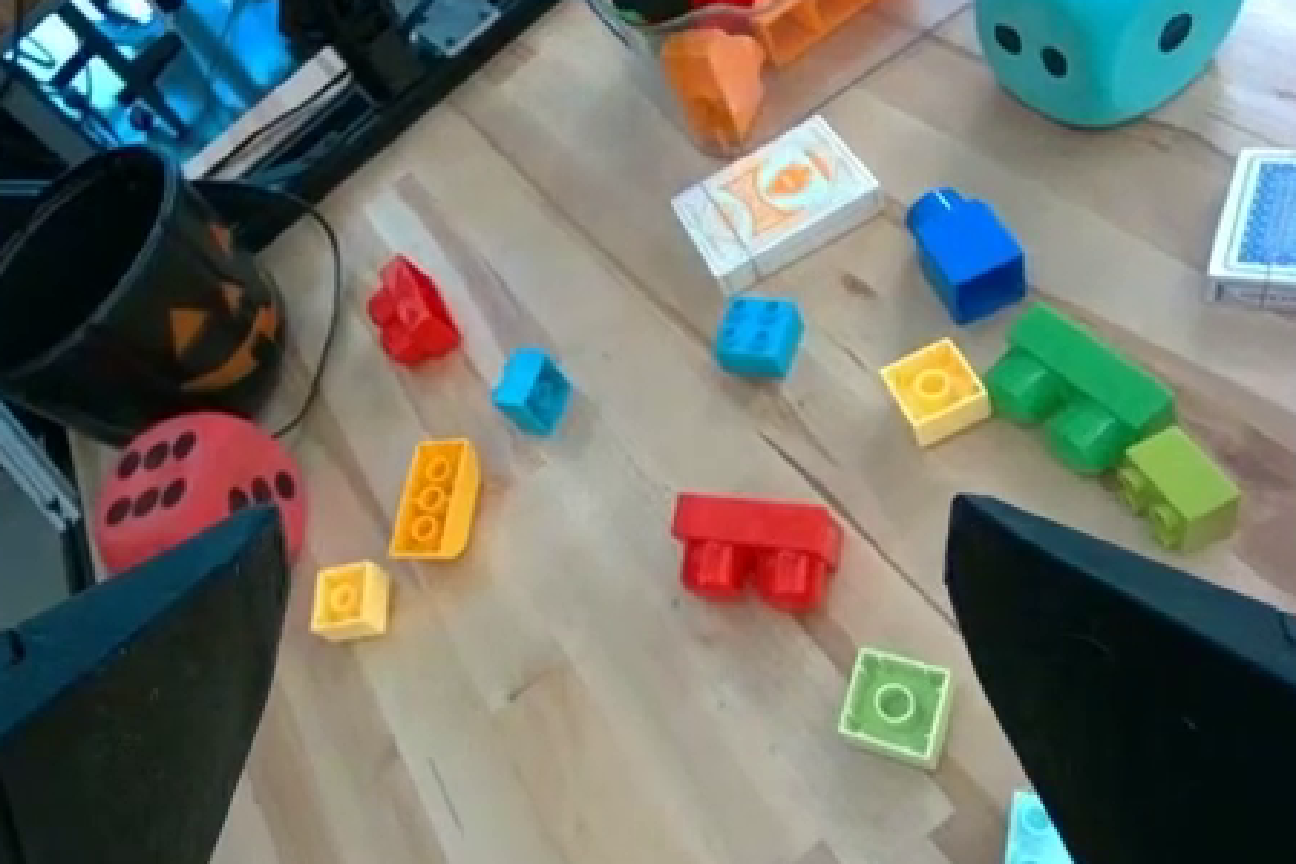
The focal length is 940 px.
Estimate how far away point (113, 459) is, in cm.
64.4
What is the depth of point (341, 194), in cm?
69.6
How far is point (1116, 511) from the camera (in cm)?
35.0
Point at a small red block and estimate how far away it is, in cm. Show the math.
Pixel: (413, 315)
Edges: (384, 266), (430, 359)
Apparent size = √((430 − 384)² + (359 − 266)²) = 104 px
True size ≈ 6.5 cm
Depth = focal length × true size ÷ apparent size = 940 × 6.5 ÷ 104 = 58.8 cm
